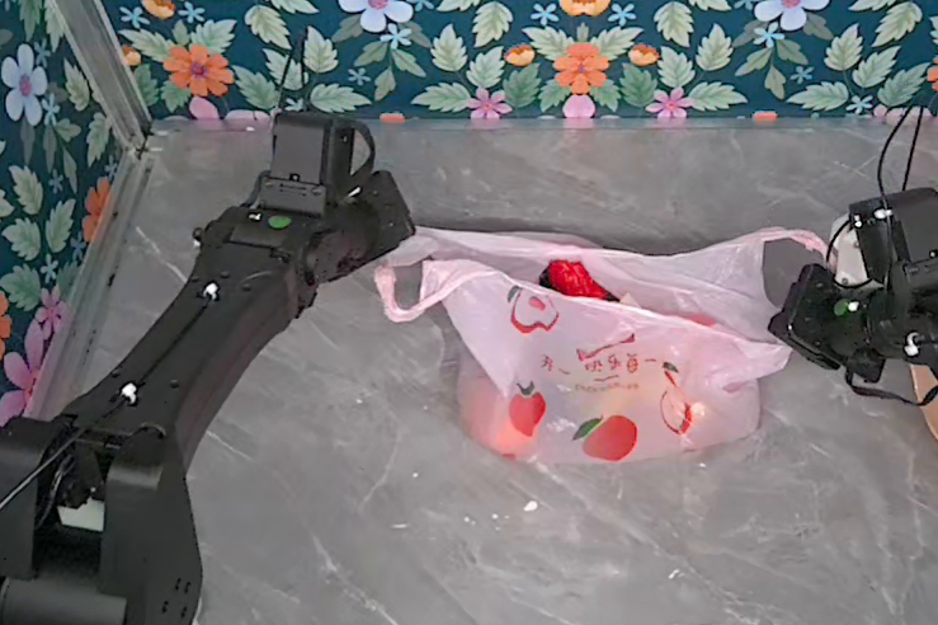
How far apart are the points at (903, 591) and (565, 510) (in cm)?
32.0
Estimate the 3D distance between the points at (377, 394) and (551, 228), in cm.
29.5
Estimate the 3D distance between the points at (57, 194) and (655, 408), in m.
0.739
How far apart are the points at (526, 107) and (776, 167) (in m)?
0.336
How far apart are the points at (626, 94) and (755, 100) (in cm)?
17.3
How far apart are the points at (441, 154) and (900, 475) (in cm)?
66.7
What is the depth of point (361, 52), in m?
1.181
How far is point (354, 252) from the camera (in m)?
0.811
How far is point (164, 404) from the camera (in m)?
0.496
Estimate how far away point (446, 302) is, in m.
0.819
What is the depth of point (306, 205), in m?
0.696
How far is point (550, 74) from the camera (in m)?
1.211
